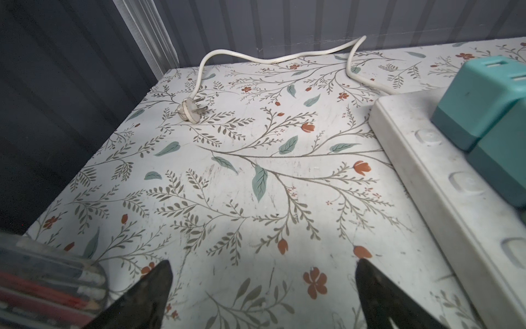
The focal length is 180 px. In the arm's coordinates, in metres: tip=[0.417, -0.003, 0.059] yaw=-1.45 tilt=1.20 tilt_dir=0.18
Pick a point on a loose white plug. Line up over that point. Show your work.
Loose white plug: at (191, 110)
Going straight down, the gripper lands at: (271, 290)
Offset right in the picture ≈ -0.095 m
Offset up in the picture ≈ 0.188 m
Picture right, in the arm's axes = (cos(yaw), sin(yaw)) = (cos(-1.45), sin(-1.45)) = (0.121, -0.993)
Picture up, in the arm's axes = (-sin(yaw), cos(yaw)) = (0.993, 0.121)
Move = offset right * picture right + offset up * picture up = -0.095 * (0.121, -0.993) + 0.188 * (0.993, 0.121) = (0.175, 0.117) m
New position = tip + move = (0.417, -0.003) + (0.175, 0.117) = (0.592, 0.114) m
Distance to move = sqrt(0.175^2 + 0.117^2) = 0.211 m
Lined up before the move (within 0.02 m)? 0.211 >= 0.02, so no
